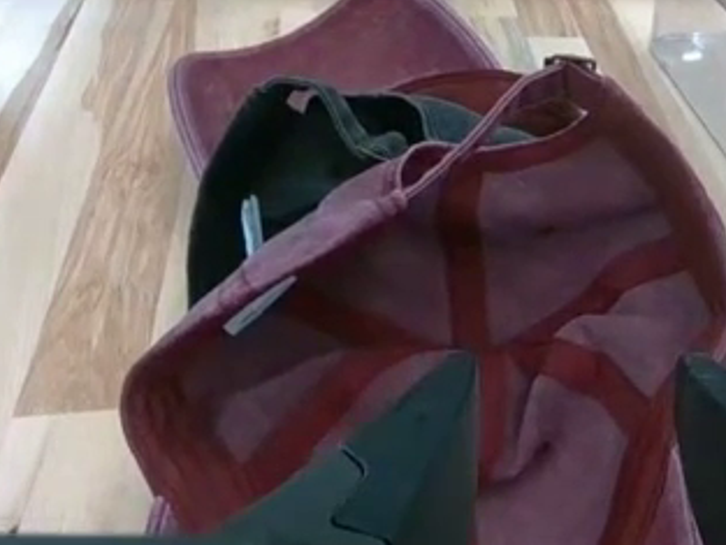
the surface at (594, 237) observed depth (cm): 27.3
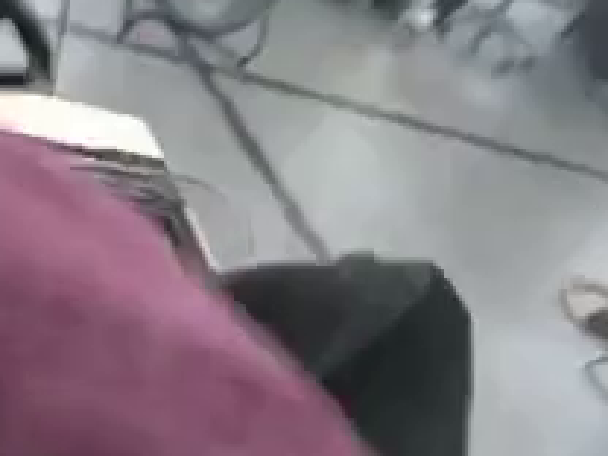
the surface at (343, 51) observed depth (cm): 423.5
